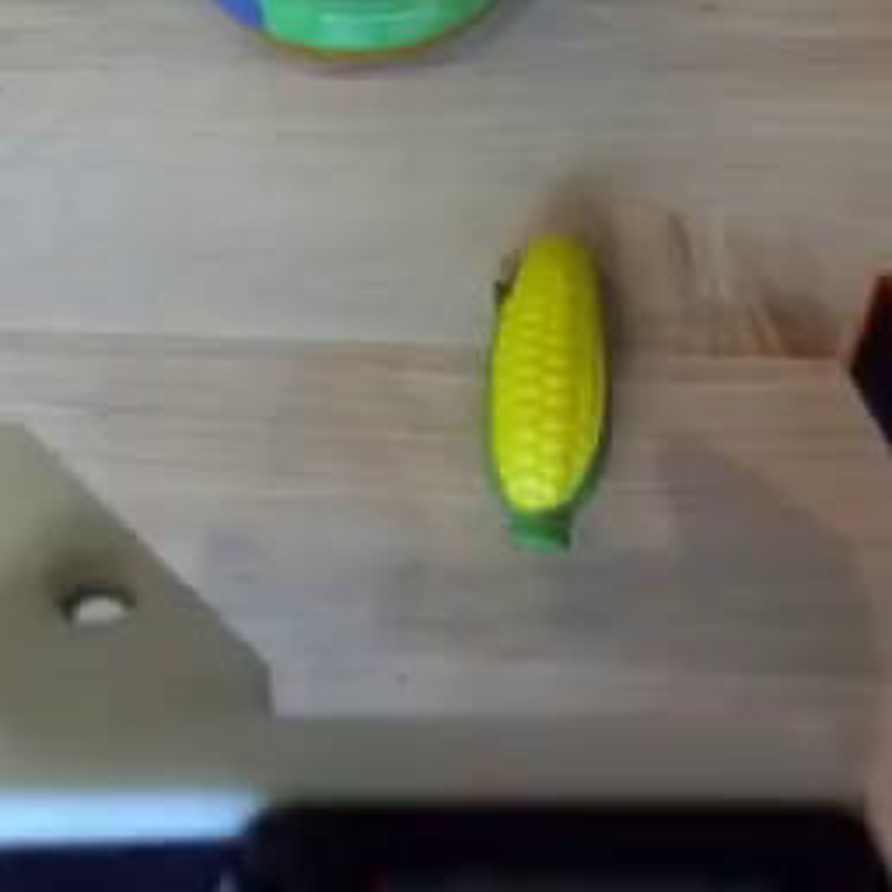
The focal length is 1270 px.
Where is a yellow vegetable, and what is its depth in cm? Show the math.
Pixel: (543, 365)
Endpoints: (547, 239), (547, 547)
Size in the image = 547 − 239 = 308 px
True size ≈ 9.0 cm
Distance = focal length × true size ÷ size in the image = 1270 × 9.0 ÷ 308 = 37.1 cm
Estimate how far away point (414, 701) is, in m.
0.367
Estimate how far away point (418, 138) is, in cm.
41.8
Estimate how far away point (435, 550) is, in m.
0.379
